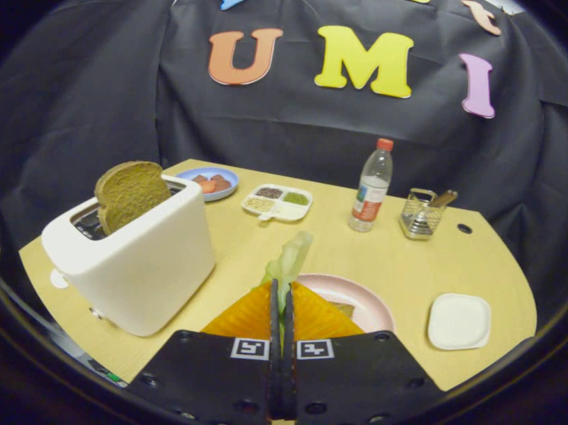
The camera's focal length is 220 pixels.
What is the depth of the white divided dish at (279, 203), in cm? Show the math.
Actual span ≈ 17.4 cm
Edges: (242, 201), (310, 203)
Apparent span = √((310 − 242)² + (203 − 201)²) = 68 px
Depth = focal length × actual span ÷ apparent span = 220 × 17.4 ÷ 68 = 56.3 cm
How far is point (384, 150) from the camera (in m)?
0.402
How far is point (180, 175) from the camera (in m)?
0.608
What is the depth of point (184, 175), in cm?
62.0
